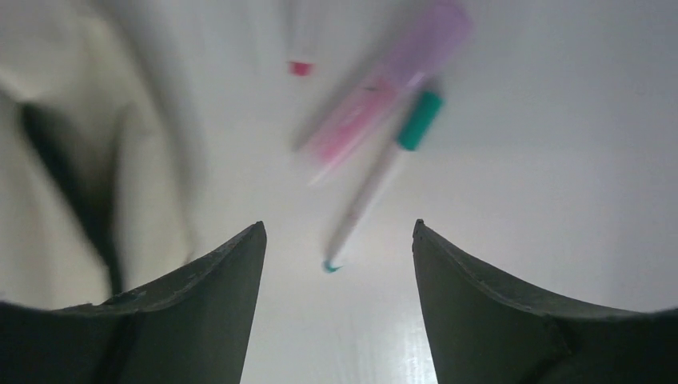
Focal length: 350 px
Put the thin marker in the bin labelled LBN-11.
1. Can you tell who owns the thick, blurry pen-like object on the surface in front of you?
No, I can't tell who owns it from the photo.
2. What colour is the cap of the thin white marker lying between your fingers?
Teal green
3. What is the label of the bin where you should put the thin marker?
LBN-11
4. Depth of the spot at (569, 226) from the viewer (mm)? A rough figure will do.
The camera sees the spot at (569, 226) at a depth of 193 millimetres.
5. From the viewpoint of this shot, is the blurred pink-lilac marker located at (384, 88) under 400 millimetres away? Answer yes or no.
Yes
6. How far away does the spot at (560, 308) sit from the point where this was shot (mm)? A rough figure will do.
The spot at (560, 308) sits 65 millimetres from the camera.
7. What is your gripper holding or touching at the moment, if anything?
My gripper doesn't appear to be holding anything; its two dark fingers are apart.
